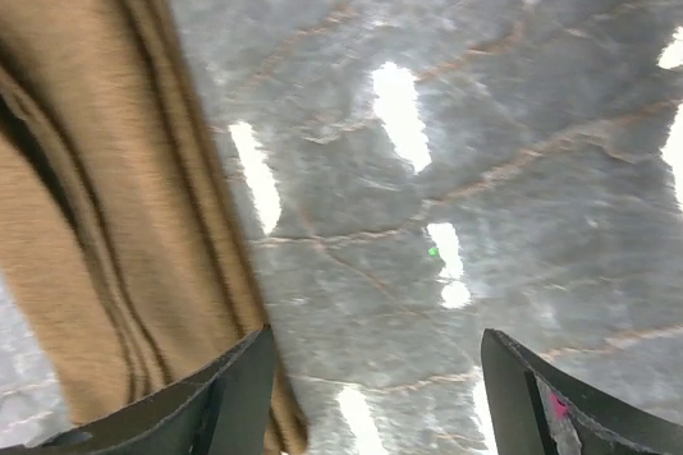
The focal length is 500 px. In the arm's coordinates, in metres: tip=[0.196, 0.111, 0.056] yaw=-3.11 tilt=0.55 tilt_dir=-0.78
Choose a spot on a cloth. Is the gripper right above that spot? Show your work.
Cloth: pixel (111, 233)
Spot straight below the gripper: (425, 272)
Gap right in the image ≈ -0.149 m
Gap up in the image ≈ -0.004 m
Image right, in the arm's axes = (cos(yaw), sin(yaw)) = (cos(-3.11), sin(-3.11)) = (-1.000, -0.032)
Image up, in the arm's axes = (-sin(yaw), cos(yaw)) = (0.032, -1.000)
Move = gap right · image right + gap up · image up = -0.149 · (-1.000, -0.032) + (-0.004) · (0.032, -1.000) = (0.149, 0.009) m
New position = tip + move = (0.196, 0.111) + (0.149, 0.009) = (0.345, 0.120) m
Length of the move = √(0.149² + 0.009²) = 0.149 m
Lined up (within 0.02 m)? 0.149 ≥ 0.02, so no
